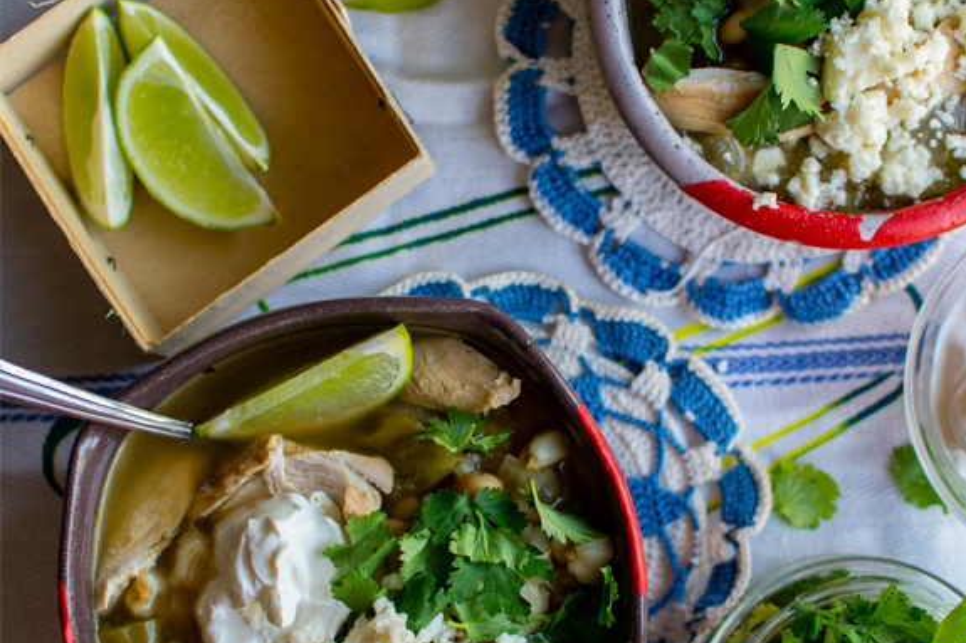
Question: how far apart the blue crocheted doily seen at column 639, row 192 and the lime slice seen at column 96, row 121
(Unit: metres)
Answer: Around 0.15 m

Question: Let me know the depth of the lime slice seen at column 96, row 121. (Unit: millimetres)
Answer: Around 370 mm

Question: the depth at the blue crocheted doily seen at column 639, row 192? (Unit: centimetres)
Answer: Around 39 cm

